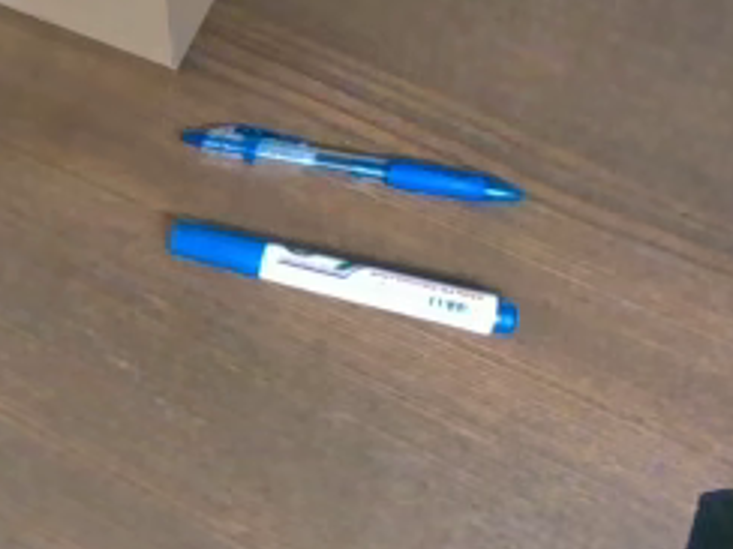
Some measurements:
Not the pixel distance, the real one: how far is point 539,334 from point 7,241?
Approximately 21.9 centimetres
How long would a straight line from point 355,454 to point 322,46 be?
Approximately 18.0 centimetres
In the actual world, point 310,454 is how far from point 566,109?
Approximately 18.8 centimetres
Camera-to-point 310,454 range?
Approximately 37.9 centimetres
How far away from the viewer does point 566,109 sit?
Approximately 44.1 centimetres
